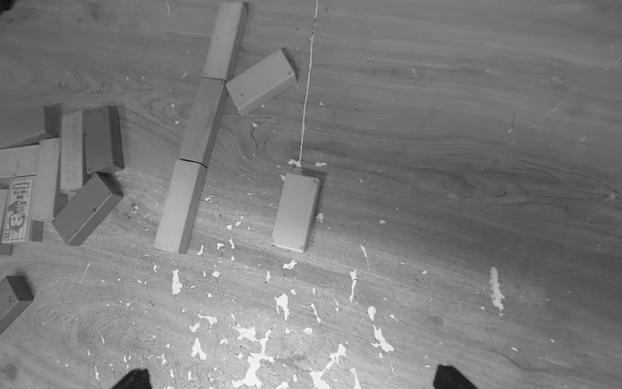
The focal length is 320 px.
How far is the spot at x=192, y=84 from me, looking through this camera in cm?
31.8
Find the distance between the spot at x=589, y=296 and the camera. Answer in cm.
23.6
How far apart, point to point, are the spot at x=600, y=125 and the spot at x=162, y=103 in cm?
37.7
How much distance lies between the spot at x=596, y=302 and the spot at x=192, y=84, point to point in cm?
37.2
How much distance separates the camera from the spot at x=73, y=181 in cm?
29.5
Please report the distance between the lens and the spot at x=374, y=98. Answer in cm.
28.8
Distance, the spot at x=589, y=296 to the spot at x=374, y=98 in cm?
20.9
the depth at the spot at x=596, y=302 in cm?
23.4
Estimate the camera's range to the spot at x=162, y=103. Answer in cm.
31.7
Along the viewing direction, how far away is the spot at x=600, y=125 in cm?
26.0
